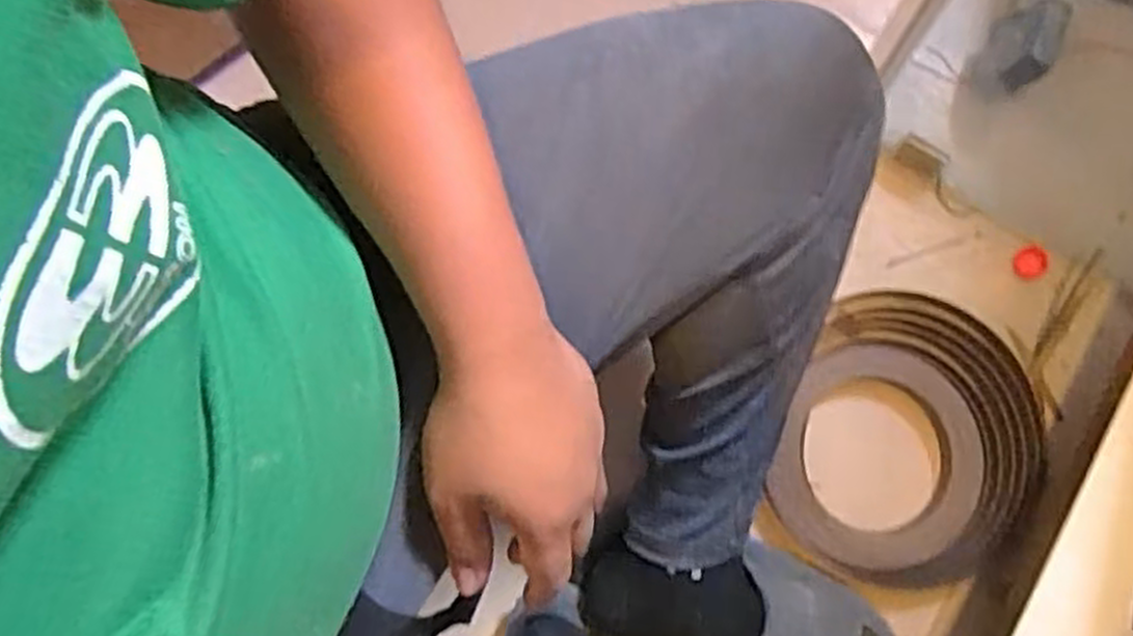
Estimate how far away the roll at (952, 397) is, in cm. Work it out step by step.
Edges: (902, 290), (902, 589)
Physical span ≈ 25.3 cm
Span in pixels = 589 − 290 = 299 px
Focal length ≈ 830 px
Distance from the camera = focal length × physical span ÷ span in pixels = 830 × 25.3 ÷ 299 = 70.2 cm
